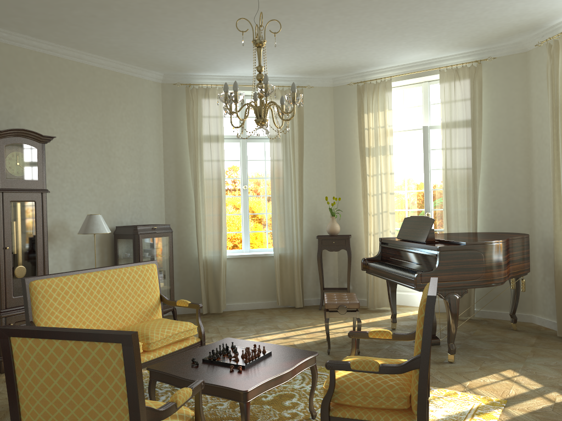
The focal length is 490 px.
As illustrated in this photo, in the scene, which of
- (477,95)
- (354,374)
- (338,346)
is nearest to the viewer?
(354,374)

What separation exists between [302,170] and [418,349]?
5114mm

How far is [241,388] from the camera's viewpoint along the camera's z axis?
292cm

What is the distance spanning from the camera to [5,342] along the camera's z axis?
2.11 meters

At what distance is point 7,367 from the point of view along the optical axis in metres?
2.13

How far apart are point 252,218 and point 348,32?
337cm

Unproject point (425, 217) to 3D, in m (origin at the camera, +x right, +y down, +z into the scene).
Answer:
(1.58, 0.08, 5.34)

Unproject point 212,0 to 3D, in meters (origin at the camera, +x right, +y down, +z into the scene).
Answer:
(-0.67, -2.04, 4.71)

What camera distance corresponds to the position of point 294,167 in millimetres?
7515

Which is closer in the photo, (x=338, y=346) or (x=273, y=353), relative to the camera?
(x=273, y=353)

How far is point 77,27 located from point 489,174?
5385 millimetres

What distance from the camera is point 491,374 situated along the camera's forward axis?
443 cm

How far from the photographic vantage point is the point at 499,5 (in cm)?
503

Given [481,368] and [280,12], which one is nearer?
[481,368]

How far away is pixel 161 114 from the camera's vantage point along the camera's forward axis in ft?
23.9

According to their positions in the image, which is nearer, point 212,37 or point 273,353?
point 273,353

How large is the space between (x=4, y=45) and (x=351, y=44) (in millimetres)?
4032

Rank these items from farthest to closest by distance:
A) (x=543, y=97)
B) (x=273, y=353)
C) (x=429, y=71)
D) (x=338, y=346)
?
(x=429, y=71) > (x=543, y=97) > (x=338, y=346) > (x=273, y=353)

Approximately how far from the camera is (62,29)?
17.6 feet

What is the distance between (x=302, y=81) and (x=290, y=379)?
5.43 m

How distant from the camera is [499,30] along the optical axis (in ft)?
19.0

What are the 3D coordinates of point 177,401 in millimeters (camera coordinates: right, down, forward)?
(-473, 874, 2224)

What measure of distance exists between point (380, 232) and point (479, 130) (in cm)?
197
